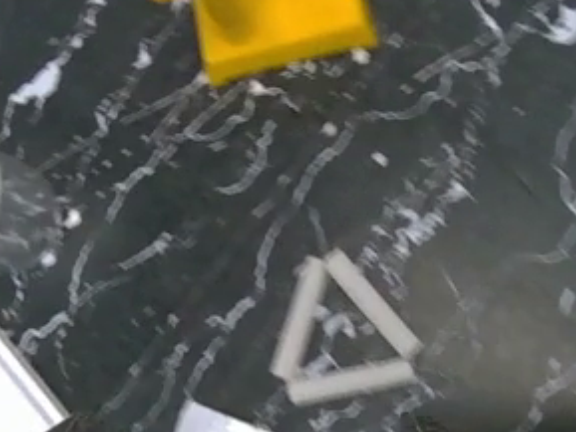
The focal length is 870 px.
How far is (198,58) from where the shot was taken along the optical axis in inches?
16.47

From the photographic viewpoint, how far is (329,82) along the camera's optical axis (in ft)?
1.33

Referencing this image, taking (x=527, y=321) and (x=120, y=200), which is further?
(x=120, y=200)

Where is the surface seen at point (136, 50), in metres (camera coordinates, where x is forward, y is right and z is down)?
(0.424, -0.072, -0.077)

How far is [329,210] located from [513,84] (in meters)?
0.10

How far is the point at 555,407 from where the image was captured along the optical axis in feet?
1.18

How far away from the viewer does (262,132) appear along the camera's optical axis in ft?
1.33

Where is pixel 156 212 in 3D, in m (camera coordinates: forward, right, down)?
(0.408, -0.061, -0.001)

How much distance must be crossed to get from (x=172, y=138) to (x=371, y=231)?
104mm

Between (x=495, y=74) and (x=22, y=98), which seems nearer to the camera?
(x=495, y=74)

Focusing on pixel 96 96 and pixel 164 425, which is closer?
pixel 164 425

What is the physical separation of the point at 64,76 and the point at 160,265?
0.10m

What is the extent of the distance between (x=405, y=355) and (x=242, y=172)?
0.369 ft

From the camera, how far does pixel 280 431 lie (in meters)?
0.38

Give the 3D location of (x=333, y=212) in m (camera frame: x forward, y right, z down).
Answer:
(0.393, 0.021, -0.001)

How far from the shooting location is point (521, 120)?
386mm

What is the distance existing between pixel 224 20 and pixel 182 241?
0.10 meters

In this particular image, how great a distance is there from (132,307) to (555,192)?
0.20 metres

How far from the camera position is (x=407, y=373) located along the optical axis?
1.204ft

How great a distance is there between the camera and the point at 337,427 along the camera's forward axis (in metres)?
0.38

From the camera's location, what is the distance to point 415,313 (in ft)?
1.24
